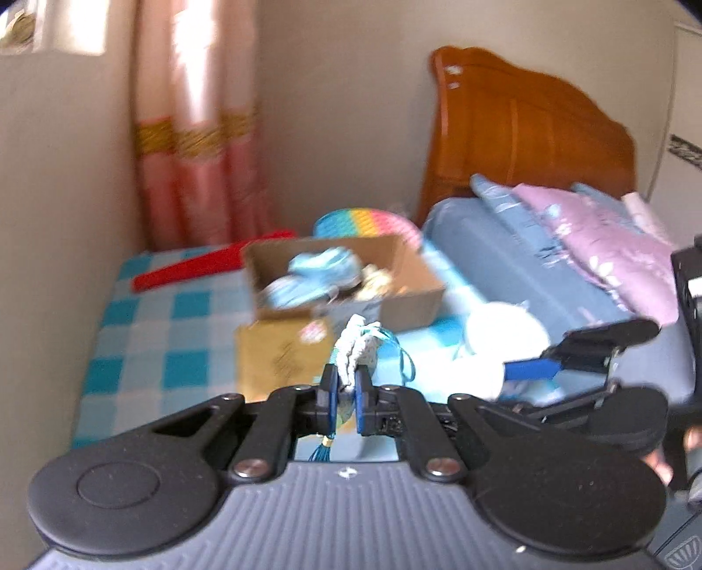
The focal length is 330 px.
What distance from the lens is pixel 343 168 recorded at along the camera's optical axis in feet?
3.885

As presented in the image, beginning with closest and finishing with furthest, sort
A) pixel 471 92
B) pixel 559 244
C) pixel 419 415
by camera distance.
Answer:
1. pixel 419 415
2. pixel 559 244
3. pixel 471 92

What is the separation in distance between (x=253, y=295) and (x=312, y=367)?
105 mm

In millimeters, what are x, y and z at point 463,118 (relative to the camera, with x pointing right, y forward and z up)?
(428, 1023, 648)

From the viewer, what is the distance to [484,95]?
1.011 m

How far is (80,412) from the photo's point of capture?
249mm

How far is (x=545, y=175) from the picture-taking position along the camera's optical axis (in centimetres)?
123.6

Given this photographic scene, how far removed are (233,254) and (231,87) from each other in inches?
13.02

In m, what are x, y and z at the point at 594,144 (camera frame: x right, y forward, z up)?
(1.334, 1.243, 0.811)

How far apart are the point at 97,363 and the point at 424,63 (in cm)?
131.7

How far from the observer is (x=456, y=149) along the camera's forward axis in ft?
3.500

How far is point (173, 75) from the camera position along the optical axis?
40.4 cm

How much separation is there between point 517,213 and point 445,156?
330 millimetres

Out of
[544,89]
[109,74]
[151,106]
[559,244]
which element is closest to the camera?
[109,74]

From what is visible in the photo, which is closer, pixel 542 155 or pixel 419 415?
pixel 419 415

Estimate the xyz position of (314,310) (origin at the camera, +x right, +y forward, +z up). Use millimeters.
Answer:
(-33, 330, -15)

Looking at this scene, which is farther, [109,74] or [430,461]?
[109,74]

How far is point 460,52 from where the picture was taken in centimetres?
93.3

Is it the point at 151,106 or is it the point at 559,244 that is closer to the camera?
the point at 151,106

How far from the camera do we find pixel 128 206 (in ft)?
1.598

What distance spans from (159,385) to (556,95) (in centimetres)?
177.4

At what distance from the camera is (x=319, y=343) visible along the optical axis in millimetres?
296

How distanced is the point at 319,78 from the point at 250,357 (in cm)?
104.2
